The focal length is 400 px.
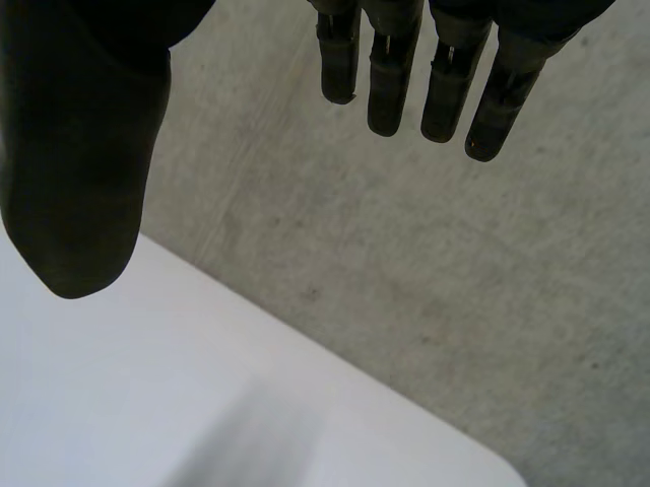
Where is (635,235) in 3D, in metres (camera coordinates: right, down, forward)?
(0.447, -0.006, 0.563)

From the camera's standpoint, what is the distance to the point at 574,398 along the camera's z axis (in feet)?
2.03

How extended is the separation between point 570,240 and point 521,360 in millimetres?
201

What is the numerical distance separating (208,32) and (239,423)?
0.60m

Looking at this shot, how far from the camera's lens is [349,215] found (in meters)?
0.65

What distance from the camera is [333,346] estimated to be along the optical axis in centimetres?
69.3

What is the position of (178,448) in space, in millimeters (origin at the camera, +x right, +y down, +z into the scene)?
(-134, 196, 373)

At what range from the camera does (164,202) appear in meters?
0.72

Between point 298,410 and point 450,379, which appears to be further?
point 450,379

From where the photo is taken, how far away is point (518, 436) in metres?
0.65

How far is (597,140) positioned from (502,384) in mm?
394

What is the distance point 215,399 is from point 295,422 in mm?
102

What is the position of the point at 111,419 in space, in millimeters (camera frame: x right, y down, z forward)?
(-192, 164, 362)

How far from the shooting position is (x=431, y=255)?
0.64m

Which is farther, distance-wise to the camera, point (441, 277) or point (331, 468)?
point (441, 277)

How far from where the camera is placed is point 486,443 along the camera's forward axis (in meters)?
0.66

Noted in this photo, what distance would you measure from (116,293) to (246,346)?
0.19 metres

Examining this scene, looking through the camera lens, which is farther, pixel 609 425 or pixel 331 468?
pixel 609 425

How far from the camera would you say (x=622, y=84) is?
1.759ft

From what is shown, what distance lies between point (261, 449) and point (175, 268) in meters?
0.37

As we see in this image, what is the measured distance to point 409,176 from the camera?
2.045ft
